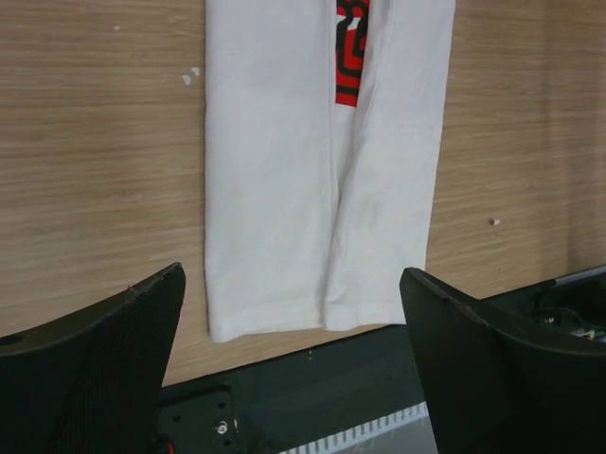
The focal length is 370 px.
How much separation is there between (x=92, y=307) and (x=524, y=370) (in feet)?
0.34

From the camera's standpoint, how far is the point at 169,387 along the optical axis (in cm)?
32.9

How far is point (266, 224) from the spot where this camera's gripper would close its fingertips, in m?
0.19

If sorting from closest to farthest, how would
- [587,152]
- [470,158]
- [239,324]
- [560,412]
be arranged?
[560,412]
[239,324]
[470,158]
[587,152]

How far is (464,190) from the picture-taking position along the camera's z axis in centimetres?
42.2

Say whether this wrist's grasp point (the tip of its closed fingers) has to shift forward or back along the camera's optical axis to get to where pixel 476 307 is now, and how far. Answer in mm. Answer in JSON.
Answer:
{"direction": "back", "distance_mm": 51}

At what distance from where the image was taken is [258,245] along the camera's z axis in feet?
1.11

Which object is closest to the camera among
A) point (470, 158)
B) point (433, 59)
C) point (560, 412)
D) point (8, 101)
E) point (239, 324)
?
point (560, 412)

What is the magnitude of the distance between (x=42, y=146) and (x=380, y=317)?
338 mm

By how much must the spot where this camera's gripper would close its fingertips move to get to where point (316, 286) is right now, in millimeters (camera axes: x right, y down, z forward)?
(16, 37, 213)

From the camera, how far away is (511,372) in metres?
0.07

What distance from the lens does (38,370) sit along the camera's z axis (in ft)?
0.21

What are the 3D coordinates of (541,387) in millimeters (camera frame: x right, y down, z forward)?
(42, 28, 65)

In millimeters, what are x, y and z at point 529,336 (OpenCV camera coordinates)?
(48, 23, 78)

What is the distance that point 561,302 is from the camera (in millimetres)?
502

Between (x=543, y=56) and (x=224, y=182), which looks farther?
(x=543, y=56)

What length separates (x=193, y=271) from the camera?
0.32 metres

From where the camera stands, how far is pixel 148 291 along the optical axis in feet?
0.37

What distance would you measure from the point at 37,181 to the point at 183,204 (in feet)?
0.34

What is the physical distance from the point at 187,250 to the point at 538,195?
43.0 centimetres

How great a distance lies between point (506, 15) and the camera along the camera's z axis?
0.41 meters

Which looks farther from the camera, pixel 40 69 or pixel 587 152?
pixel 587 152

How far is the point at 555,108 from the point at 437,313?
0.48 metres

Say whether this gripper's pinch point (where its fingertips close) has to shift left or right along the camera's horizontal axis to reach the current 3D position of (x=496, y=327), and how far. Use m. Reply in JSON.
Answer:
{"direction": "right", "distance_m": 0.047}

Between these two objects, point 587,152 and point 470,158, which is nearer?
point 470,158

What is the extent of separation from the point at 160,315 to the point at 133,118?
22.0 centimetres

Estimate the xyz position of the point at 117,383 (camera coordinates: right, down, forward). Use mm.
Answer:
(-47, 39, 93)
